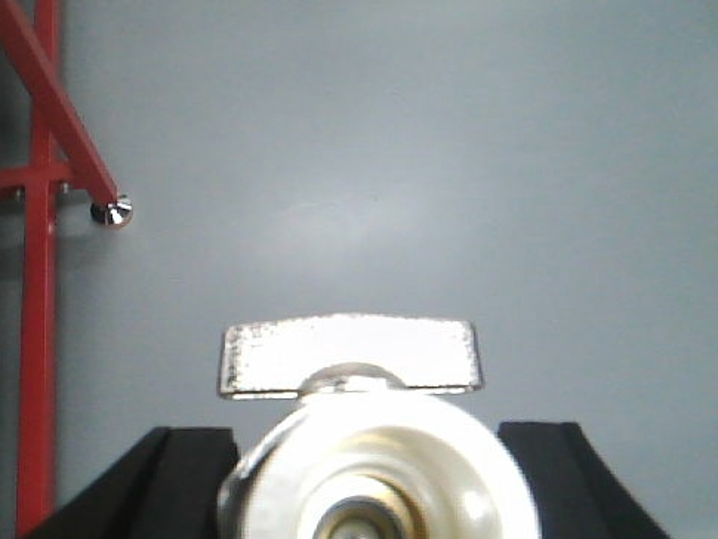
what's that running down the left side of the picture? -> a red metal frame
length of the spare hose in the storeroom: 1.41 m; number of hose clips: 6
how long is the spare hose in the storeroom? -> the spare hose is 1.41 m long.
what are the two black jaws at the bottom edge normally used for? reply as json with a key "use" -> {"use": "gripping and holding objects"}
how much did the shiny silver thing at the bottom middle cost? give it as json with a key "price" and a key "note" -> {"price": null, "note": "can't tell the price from a photo"}
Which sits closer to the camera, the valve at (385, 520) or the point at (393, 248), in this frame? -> The valve at (385, 520).
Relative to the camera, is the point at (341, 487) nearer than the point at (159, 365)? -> Yes.
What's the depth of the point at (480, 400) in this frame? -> 122 centimeters.
